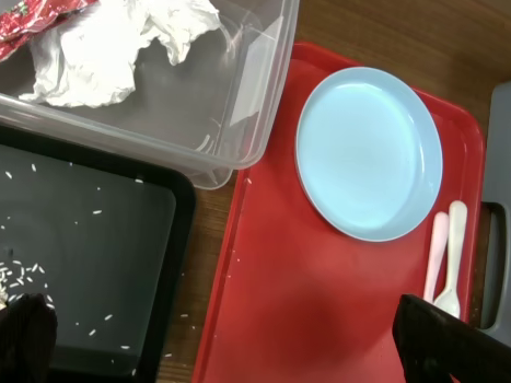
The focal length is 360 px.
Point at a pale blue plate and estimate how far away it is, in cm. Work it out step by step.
Pixel: (369, 154)
Edges: (368, 68), (368, 240)
Size in the image = 240 − 68 = 172 px
Physical size ≈ 18.5 cm
Depth = focal length × physical size ÷ size in the image = 360 × 18.5 ÷ 172 = 38.7 cm
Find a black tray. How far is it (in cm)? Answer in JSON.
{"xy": [108, 257], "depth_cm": 30.2}
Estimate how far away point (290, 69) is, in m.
0.374
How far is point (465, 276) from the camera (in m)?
0.403
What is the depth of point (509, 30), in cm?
48.7
